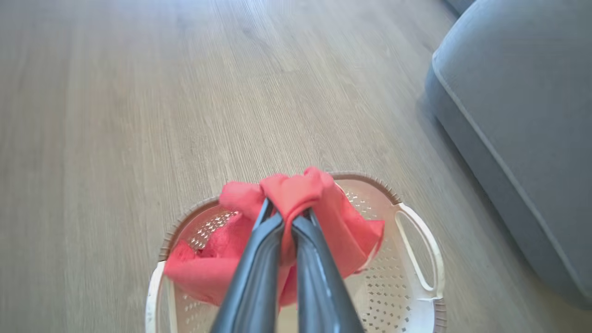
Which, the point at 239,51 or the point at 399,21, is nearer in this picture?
the point at 239,51

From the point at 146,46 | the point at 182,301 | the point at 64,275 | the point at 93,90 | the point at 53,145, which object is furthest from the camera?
the point at 146,46

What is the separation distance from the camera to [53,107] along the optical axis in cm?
44.2

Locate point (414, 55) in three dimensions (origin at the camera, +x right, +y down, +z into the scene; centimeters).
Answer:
(36.9, -31.6, 67.4)

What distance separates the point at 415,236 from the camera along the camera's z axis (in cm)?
29.1

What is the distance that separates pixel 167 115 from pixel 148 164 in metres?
0.112

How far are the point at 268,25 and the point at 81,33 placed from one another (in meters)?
0.469

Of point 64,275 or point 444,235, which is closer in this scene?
point 64,275

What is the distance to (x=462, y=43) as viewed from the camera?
406mm

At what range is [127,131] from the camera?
447 millimetres

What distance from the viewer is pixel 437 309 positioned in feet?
0.800

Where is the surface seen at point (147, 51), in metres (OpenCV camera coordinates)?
(-0.351, -0.261, 0.535)

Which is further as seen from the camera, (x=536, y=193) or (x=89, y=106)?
(x=89, y=106)

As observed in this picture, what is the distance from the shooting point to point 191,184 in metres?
0.421

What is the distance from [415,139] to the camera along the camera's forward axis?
0.538 meters

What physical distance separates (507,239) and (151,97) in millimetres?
828

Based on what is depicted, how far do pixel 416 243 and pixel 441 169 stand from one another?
11.92 inches

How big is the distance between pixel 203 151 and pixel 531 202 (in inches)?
23.53

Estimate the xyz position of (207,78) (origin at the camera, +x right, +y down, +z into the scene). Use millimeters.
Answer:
(-200, -189, 527)

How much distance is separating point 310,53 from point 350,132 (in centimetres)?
25.8

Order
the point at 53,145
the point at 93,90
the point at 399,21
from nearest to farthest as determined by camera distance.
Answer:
the point at 53,145 < the point at 93,90 < the point at 399,21

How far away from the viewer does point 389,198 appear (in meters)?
0.296

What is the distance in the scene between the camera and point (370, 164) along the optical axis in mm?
492
